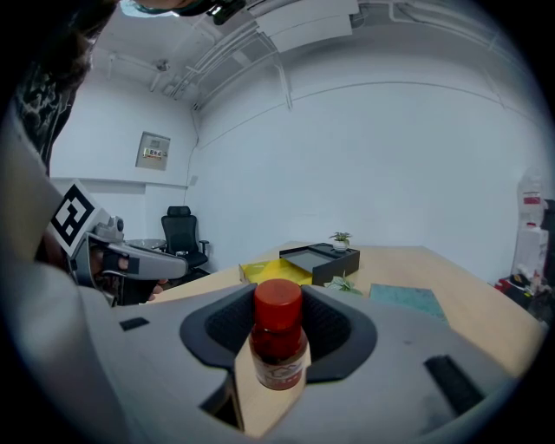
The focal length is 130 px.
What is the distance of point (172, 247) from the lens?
1551 millimetres

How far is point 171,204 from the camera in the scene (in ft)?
5.639

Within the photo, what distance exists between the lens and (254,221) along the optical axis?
1341 millimetres

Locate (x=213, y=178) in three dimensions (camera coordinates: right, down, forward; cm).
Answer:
(-89.7, -56.1, 168.0)

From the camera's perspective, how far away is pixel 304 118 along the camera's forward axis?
1.023m

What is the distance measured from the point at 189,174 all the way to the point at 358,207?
2438 millimetres

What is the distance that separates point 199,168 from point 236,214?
1.178 metres

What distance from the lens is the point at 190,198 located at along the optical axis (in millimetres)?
1949

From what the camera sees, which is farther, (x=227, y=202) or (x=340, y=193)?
(x=227, y=202)

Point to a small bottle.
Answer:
(277,342)

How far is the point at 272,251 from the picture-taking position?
2.642ft

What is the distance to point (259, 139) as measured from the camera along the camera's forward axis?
127.7cm

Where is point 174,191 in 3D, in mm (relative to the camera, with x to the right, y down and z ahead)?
(-1651, -433, 1752)

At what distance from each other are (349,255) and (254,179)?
1.158 m

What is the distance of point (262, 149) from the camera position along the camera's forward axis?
1.264 metres

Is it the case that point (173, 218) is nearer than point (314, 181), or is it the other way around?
point (314, 181)

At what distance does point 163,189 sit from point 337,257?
235.8 cm

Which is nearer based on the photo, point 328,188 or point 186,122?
point 328,188
